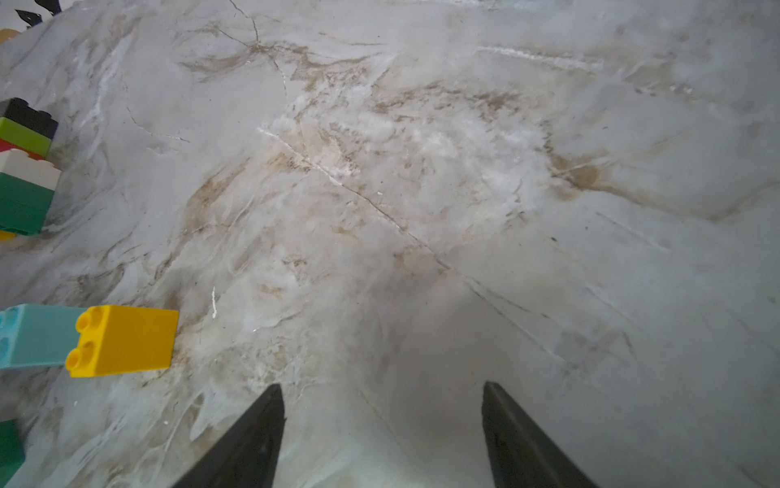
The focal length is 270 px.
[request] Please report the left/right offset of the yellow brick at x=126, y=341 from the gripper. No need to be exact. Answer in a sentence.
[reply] For the fingers to line up with the yellow brick at x=126, y=341, the hand should shift 5 in to the left.
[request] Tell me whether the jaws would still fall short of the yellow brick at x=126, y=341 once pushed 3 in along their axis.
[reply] no
